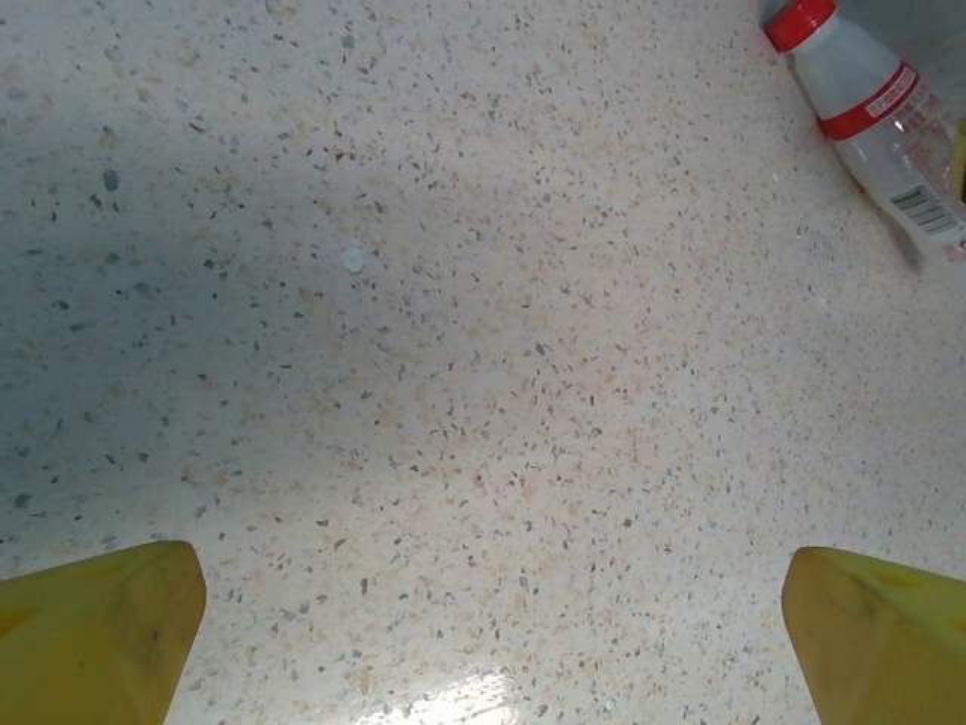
lateral delta fingertips to the red cap
[A] 160 mm to the left
[B] 160 mm to the right
B
How far is it from the fingertips to the red label?
[A] 637 mm
[B] 199 mm
[C] 357 mm
[D] 112 mm
C
Along the line the hand is pointing, how far ahead of the fingertips does the red cap lie?
[A] 463 mm
[B] 300 mm
B
